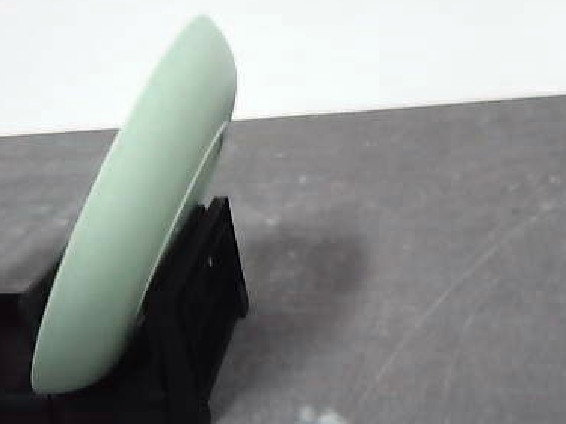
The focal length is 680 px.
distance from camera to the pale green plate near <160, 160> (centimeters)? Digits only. 25.6
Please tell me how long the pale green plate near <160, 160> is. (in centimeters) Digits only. 17.4
